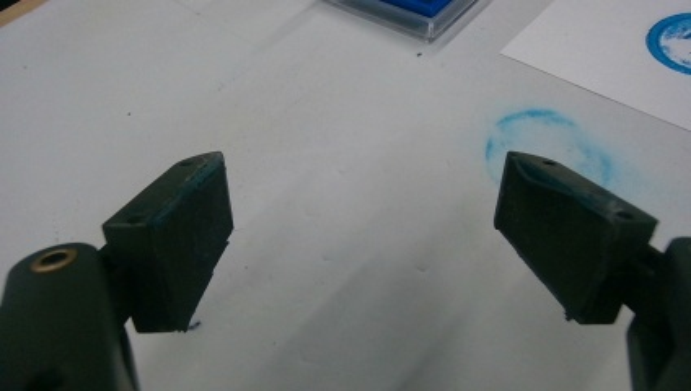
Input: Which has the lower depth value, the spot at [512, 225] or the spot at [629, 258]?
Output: the spot at [629, 258]
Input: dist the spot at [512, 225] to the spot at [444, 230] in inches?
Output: about 1.6 inches
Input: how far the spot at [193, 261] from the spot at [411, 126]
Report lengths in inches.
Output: about 4.5 inches
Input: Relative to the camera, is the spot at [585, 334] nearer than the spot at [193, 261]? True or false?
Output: false
